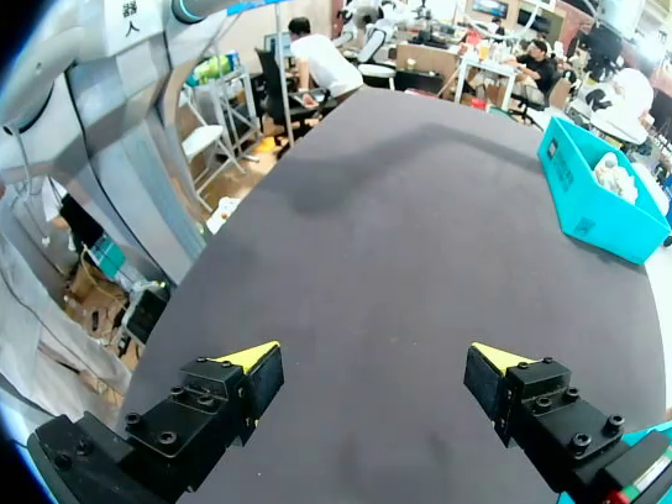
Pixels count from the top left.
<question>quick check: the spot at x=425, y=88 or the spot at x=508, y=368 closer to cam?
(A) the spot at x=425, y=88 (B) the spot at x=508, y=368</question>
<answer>(B) the spot at x=508, y=368</answer>
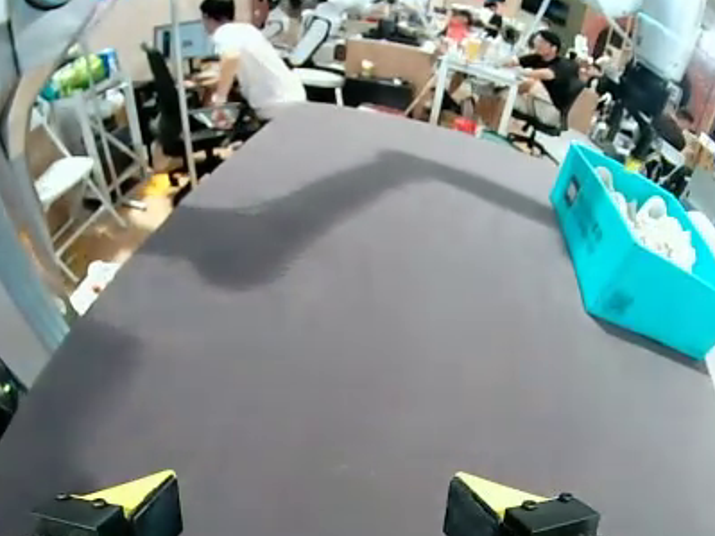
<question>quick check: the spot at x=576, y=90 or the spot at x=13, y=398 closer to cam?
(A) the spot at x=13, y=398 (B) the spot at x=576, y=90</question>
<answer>(A) the spot at x=13, y=398</answer>
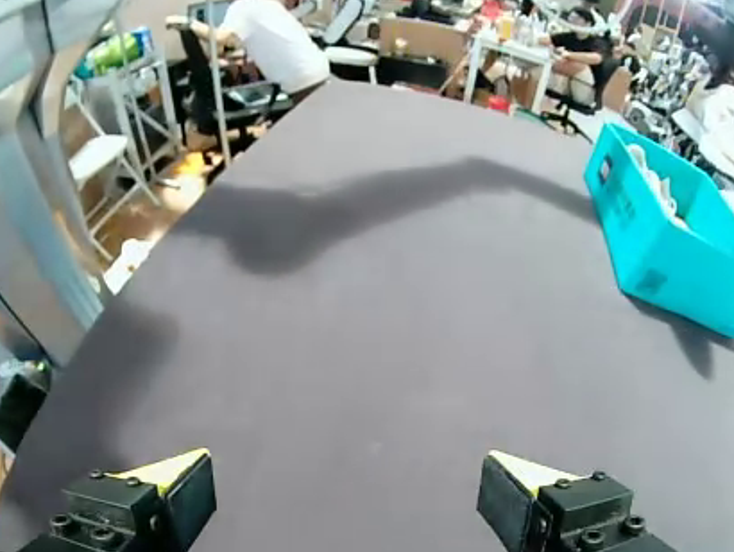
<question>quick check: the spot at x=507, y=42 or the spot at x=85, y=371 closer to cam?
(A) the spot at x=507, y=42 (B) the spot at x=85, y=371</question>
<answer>(B) the spot at x=85, y=371</answer>
